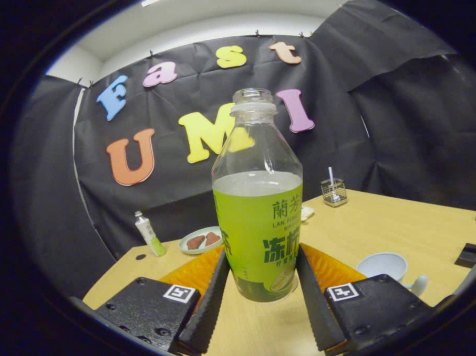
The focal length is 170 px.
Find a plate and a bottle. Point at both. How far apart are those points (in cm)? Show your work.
Plate: at (213, 229), depth ~ 64.8 cm
Bottle: at (257, 171), depth ~ 9.7 cm
Difference across the image ~ 31.9 cm
Depth difference = 64.8 - 9.7 = 55.1 cm
Straight-line distance = sqrt(difference across the image**2 + depth difference**2) = sqrt(31.9**2 + 55.1**2) = 63.7 cm
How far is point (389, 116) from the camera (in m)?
0.715
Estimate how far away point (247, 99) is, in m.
0.104
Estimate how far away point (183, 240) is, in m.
0.563
